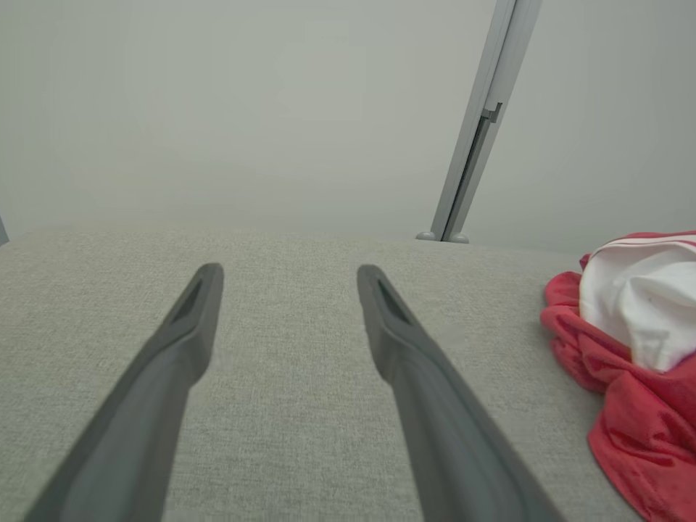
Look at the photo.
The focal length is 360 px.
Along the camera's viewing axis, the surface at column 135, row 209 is 0.694 metres out.
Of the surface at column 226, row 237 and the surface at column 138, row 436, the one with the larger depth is the surface at column 226, row 237.
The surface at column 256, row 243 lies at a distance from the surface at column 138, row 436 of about 0.347 metres.
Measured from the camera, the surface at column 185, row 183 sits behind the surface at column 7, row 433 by 0.502 metres.
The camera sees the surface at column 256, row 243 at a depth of 0.393 metres.
